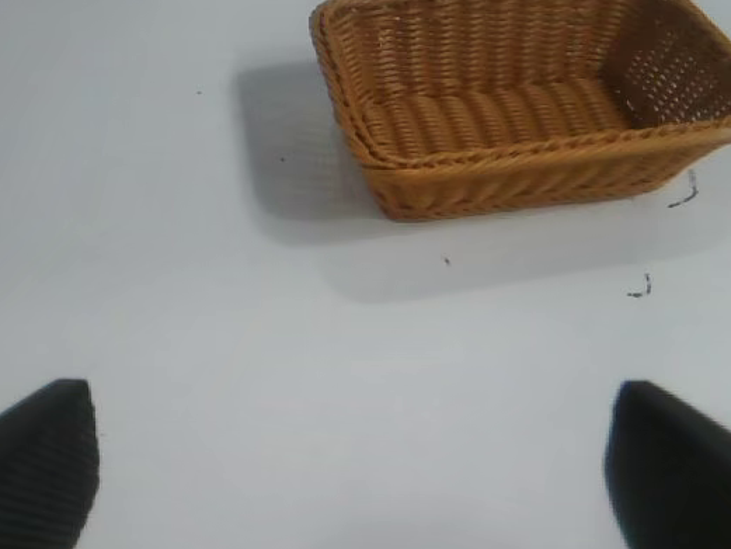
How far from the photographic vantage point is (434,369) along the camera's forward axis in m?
0.397

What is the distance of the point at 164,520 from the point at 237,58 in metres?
0.358

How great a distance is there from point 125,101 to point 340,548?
35.0 centimetres

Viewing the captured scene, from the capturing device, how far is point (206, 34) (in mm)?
577

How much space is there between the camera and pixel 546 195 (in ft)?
1.496

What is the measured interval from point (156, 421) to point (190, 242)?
0.392ft

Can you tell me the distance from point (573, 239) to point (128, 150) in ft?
0.981

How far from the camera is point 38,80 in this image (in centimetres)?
52.8

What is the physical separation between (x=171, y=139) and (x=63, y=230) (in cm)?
10.0

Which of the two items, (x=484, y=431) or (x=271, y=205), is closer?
(x=484, y=431)

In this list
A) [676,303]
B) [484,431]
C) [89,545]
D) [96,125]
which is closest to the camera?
[89,545]

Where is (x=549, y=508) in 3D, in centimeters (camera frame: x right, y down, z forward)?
(8.9, 11.4, 35.5)

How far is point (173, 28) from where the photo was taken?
22.74 inches

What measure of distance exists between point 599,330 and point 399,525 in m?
0.165

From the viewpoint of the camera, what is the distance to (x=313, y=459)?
362 mm

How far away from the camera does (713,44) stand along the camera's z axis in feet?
1.521

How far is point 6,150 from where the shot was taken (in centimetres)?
48.2

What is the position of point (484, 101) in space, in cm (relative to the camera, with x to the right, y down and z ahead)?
(8.7, -12.6, 52.9)

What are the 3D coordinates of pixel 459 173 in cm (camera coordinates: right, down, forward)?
(5.0, -5.4, 38.9)

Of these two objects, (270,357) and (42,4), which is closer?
(270,357)

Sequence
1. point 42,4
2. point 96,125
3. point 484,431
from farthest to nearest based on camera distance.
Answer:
point 42,4
point 96,125
point 484,431

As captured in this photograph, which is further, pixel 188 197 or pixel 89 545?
pixel 188 197

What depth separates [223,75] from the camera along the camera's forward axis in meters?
0.547
